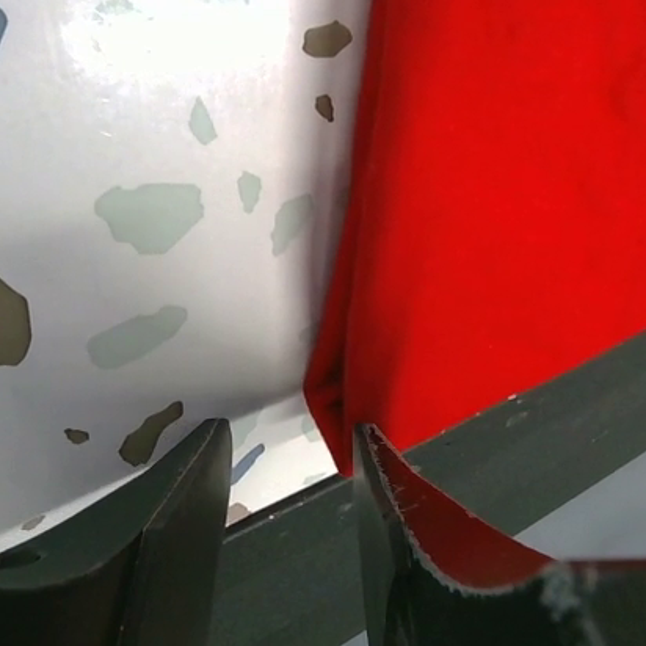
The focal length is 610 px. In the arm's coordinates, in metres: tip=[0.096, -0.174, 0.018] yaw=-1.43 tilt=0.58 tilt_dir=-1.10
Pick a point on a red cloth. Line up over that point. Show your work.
Red cloth: at (587, 126)
Where the gripper would land: (266, 398)
Gap right in the picture ≈ 0.082 m
Gap up in the picture ≈ 0.060 m
Picture right, in the arm's axes = (cos(yaw), sin(yaw)) = (cos(-1.43), sin(-1.43)) = (0.140, -0.990)
Picture up, in the arm's axes = (-sin(yaw), cos(yaw)) = (0.990, 0.140)
Move = gap right · picture right + gap up · picture up = 0.082 · (0.140, -0.990) + 0.060 · (0.990, 0.140) = (0.071, -0.073) m
New position = tip + move = (0.096, -0.174) + (0.071, -0.073) = (0.167, -0.247) m
Distance to move = √(0.071² + (-0.073)²) = 0.102 m
Lined up before the move (within 0.02 m)? 0.102 ≥ 0.02, so no
